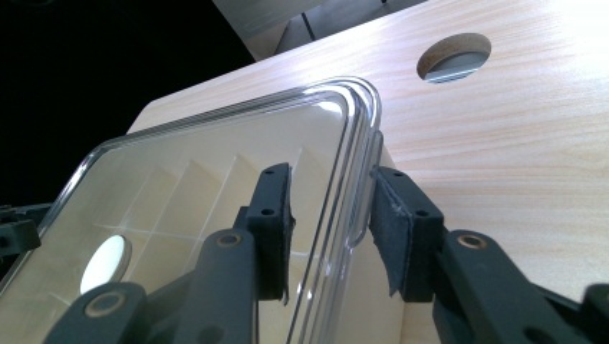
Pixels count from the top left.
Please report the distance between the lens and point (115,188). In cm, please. It's roughly 27.8 cm from the lens.
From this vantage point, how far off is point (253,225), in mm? I'd estimate 71 mm.
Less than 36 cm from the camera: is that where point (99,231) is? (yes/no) yes
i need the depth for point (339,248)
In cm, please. Around 8.9 cm.
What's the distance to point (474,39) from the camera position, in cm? That's 22.5 cm.
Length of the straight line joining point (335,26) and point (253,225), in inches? That's roughly 72.4 in.
